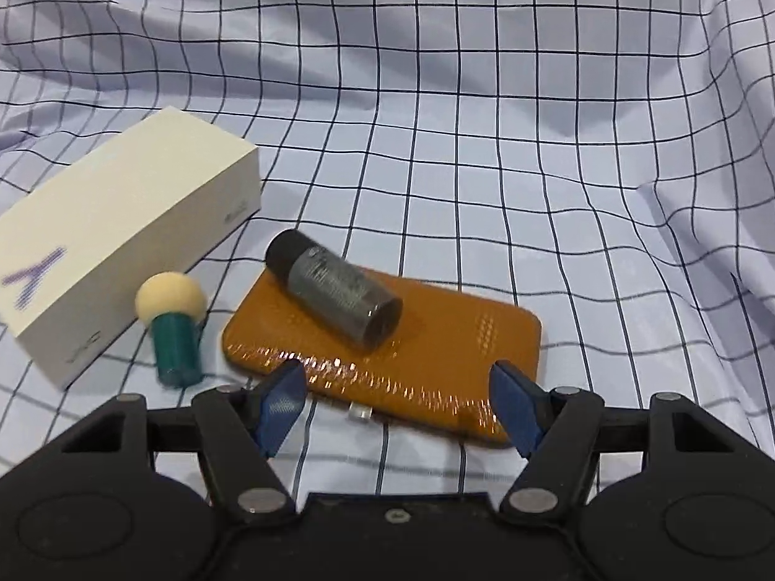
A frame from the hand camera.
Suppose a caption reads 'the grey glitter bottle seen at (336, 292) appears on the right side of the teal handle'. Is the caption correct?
Yes.
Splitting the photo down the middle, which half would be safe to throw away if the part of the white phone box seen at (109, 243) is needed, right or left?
Right.
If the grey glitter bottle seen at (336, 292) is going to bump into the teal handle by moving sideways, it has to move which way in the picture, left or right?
Left.
